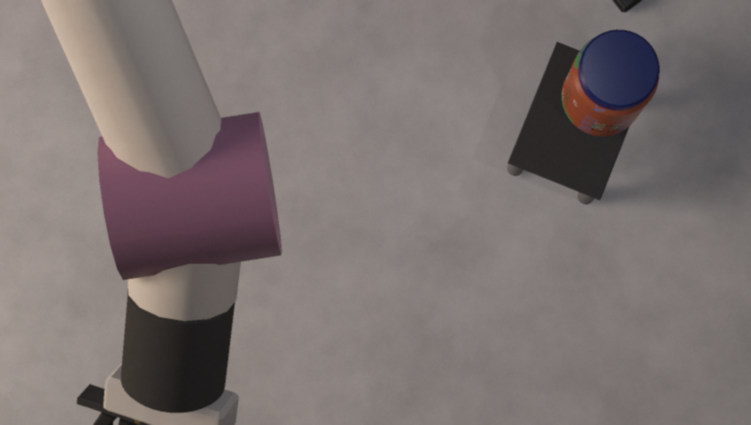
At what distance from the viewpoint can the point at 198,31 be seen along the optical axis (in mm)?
1507

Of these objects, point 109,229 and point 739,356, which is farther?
point 739,356

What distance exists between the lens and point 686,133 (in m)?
1.493

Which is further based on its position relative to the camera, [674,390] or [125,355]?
[674,390]

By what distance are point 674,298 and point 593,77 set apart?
0.256 m

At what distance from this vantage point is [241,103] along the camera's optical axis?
4.915 ft

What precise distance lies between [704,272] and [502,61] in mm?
250

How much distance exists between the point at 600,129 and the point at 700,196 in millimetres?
150

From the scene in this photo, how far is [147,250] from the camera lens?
104.0 centimetres

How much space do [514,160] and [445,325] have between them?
158mm

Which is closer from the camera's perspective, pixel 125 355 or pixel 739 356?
pixel 125 355

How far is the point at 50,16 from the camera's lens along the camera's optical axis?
100.8 cm

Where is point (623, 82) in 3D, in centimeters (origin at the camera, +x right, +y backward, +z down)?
(18.7, -130.9, -9.8)

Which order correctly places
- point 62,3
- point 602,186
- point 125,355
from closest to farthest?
point 62,3, point 125,355, point 602,186

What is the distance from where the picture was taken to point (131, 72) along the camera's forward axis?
100.3 cm

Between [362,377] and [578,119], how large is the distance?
0.287m

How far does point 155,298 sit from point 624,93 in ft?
1.393

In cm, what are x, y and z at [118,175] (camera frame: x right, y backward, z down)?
(-15.3, -103.2, -2.2)

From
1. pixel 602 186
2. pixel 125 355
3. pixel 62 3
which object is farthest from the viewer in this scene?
pixel 602 186

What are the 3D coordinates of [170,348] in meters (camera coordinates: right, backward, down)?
(-0.129, -1.089, 0.085)

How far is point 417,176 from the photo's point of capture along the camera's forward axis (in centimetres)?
148.9

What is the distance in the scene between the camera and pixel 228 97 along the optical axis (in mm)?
1499

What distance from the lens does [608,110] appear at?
1.323m
